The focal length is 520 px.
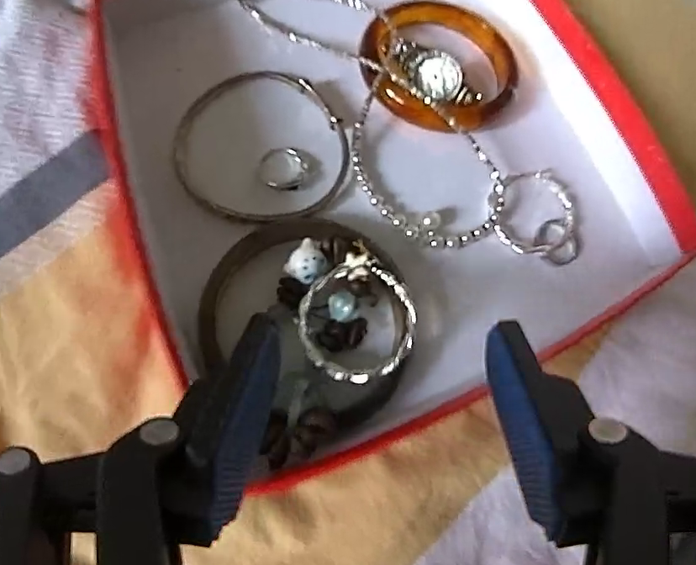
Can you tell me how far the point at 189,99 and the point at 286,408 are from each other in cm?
12.9

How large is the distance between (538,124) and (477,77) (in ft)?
0.12

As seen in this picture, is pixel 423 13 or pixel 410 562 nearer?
pixel 410 562

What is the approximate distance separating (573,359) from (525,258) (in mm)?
46

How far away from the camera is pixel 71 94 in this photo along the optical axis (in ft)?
0.61

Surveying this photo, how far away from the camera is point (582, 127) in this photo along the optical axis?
22.5cm

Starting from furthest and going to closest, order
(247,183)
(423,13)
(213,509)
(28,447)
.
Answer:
(423,13)
(247,183)
(28,447)
(213,509)

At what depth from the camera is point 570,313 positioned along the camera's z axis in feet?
0.65

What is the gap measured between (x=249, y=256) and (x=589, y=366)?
0.14 m

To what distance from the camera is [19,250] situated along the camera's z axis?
0.552ft

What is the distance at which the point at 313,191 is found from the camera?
0.647ft

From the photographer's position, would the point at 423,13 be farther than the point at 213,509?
Yes

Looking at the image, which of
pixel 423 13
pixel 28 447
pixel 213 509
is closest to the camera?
pixel 213 509

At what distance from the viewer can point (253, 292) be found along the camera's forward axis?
18.1 cm

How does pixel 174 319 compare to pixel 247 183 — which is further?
pixel 247 183

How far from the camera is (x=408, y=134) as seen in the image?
8.33 inches

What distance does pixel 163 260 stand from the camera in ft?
0.57

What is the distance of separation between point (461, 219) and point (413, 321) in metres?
0.06

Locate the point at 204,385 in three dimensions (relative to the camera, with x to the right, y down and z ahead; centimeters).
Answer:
(-2.7, 2.0, 9.5)

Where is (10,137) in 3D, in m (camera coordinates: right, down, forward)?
(-0.144, -0.054, 0.178)

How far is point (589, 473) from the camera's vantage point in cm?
7.4

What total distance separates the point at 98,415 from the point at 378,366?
0.10 metres

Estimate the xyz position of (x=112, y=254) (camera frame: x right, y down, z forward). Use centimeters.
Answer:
(-8.6, -0.8, 17.6)
